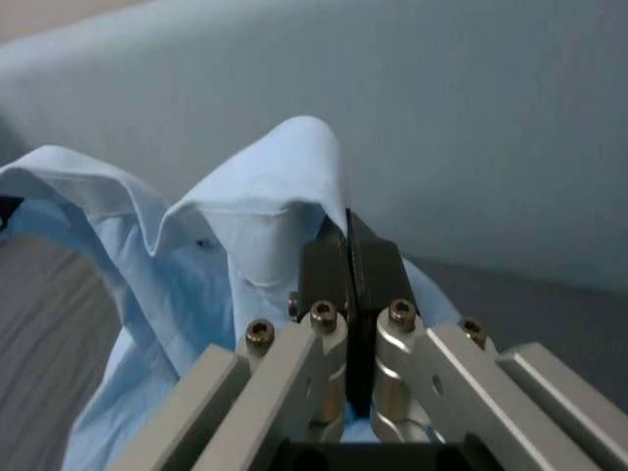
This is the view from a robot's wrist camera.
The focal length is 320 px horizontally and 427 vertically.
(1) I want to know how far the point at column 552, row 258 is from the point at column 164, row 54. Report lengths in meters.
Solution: ~0.716 meters
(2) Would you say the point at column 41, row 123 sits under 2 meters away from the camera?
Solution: Yep
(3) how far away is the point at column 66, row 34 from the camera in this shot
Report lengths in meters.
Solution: Looks like 0.744 meters.
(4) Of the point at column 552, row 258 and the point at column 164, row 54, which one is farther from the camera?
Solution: The farther one is the point at column 164, row 54.
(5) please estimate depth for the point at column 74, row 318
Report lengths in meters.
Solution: 0.680 meters.
